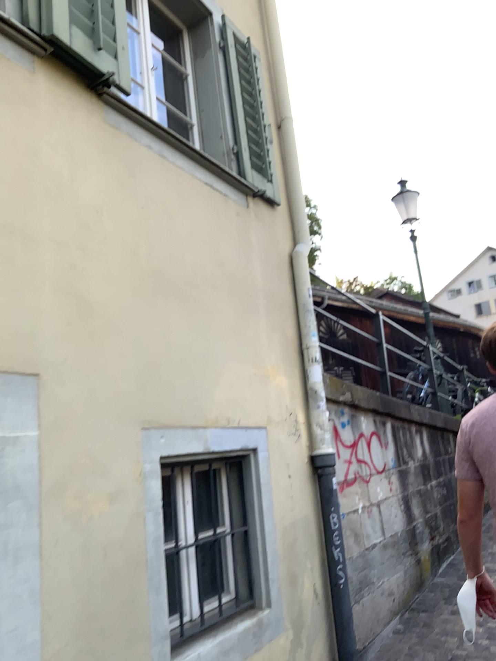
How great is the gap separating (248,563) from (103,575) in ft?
3.75

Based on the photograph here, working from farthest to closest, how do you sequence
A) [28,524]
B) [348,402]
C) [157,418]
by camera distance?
[348,402] → [157,418] → [28,524]

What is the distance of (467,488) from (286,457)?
4.37 ft

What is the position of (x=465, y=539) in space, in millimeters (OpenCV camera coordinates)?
(794, 776, 2041)

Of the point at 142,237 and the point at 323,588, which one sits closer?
the point at 142,237

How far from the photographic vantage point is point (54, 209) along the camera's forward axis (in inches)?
80.7

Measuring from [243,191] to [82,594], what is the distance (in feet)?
7.85

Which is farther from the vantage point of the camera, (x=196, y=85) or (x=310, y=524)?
(x=196, y=85)

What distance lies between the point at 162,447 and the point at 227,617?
951 mm

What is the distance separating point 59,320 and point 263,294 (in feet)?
5.36

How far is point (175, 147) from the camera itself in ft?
9.26

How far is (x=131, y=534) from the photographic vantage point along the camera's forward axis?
2.07 metres

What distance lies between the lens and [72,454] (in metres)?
1.90

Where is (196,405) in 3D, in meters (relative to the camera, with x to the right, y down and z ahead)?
(-0.25, 0.36, 2.59)

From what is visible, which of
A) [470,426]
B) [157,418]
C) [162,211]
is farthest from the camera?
[162,211]

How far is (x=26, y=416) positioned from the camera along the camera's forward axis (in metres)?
1.76

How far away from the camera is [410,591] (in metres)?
4.74

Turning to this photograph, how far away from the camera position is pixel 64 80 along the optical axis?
2240mm

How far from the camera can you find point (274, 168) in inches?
149

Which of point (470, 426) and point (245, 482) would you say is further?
point (245, 482)

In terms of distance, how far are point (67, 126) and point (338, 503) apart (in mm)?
2680

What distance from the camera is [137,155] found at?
101 inches

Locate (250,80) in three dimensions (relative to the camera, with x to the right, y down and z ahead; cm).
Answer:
(1, -167, 373)
